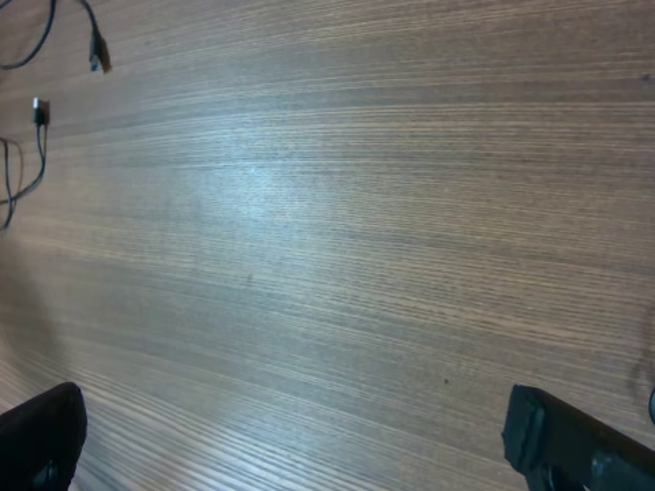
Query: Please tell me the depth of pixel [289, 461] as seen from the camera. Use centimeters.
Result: 35.6 cm from the camera.
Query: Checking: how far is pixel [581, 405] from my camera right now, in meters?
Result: That's 0.275 m.
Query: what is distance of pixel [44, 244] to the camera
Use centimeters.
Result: That's 49.4 cm.
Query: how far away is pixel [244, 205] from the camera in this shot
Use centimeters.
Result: 37.9 cm from the camera.
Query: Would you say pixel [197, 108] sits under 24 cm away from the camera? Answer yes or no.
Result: No
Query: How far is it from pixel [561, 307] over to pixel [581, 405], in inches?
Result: Approximately 2.4 in.
